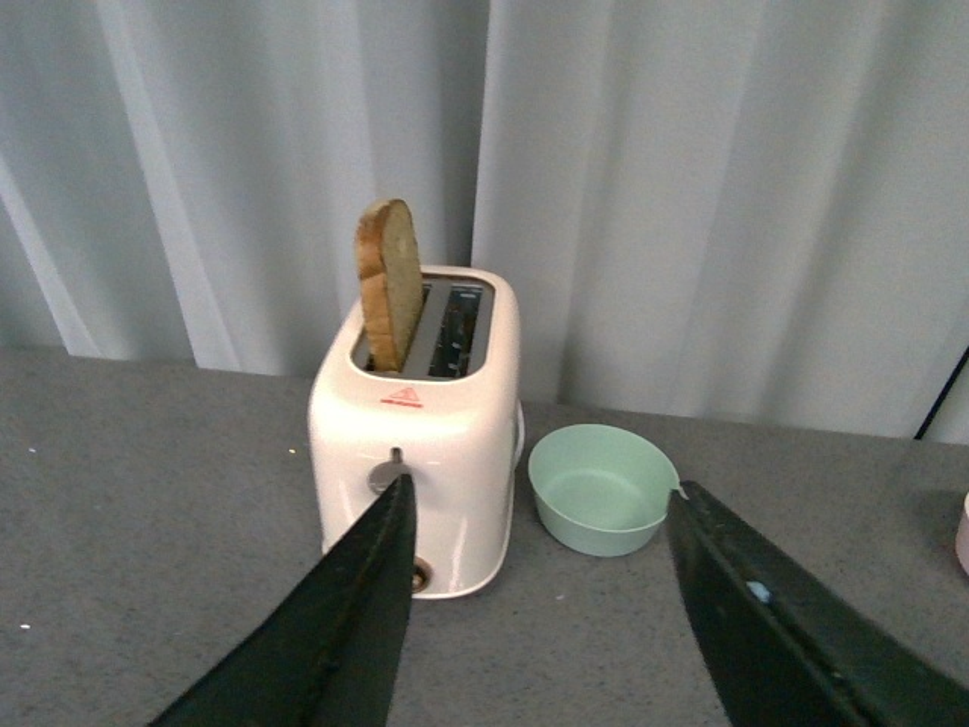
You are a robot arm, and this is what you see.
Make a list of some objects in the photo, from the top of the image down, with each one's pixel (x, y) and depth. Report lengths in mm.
1. gray curtain: [736, 211]; 504 mm
2. bread slice: [386, 246]; 387 mm
3. white toaster: [450, 420]; 348 mm
4. green bowl: [603, 491]; 532 mm

